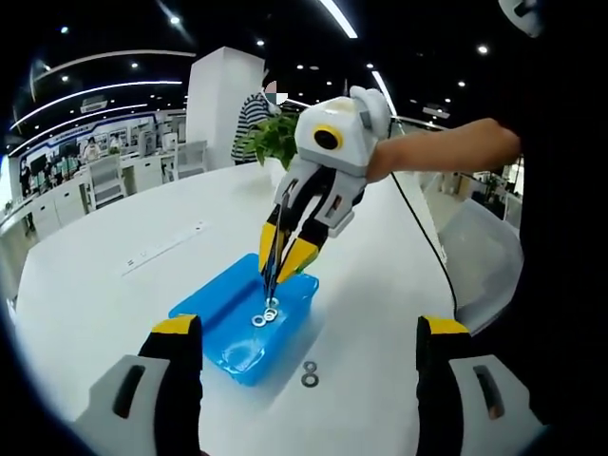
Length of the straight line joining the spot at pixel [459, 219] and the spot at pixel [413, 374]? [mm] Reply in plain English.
Going straight from the spot at pixel [459, 219] to the spot at pixel [413, 374] covers 499 millimetres.
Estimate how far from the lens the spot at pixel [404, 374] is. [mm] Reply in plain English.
Relative to the camera, the spot at pixel [404, 374] sits at a depth of 179 millimetres.
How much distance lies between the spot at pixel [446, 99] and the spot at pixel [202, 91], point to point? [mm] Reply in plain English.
Taking depth into account, the spot at pixel [446, 99] and the spot at pixel [202, 91] are 5265 millimetres apart.
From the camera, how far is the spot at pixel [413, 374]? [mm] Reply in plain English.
From the lens, the spot at pixel [413, 374] is about 176 millimetres away.
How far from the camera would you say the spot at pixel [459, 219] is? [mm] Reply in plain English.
The image puts the spot at pixel [459, 219] at a depth of 486 millimetres.
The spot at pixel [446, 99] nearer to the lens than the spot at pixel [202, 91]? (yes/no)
No
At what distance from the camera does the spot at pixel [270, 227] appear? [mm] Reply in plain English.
The camera sees the spot at pixel [270, 227] at a depth of 191 millimetres.
